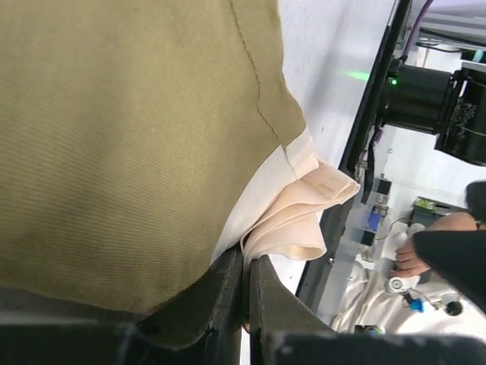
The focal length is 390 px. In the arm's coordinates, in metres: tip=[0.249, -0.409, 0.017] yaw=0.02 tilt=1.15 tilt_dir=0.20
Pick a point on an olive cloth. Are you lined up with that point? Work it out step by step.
Olive cloth: at (91, 109)
Where the gripper would land, going straight down: (246, 256)
Gap right in the picture ≈ -0.049 m
Gap up in the picture ≈ 0.083 m
Picture right, in the arm's axes = (cos(yaw), sin(yaw)) = (cos(0.02), sin(0.02)) = (1.000, 0.020)
Picture up, in the arm's axes = (-sin(yaw), cos(yaw)) = (-0.020, 1.000)
Move = gap right * picture right + gap up * picture up = -0.049 * (1.000, 0.020) + 0.083 * (-0.020, 1.000) = (-0.051, 0.082) m
Target = tip + move = (0.249, -0.409) + (-0.051, 0.082) = (0.198, -0.327) m
Distance to move = sqrt((-0.051)^2 + 0.082^2) = 0.097 m
Lined up (within 0.02 m)? 0.097 >= 0.02, so no
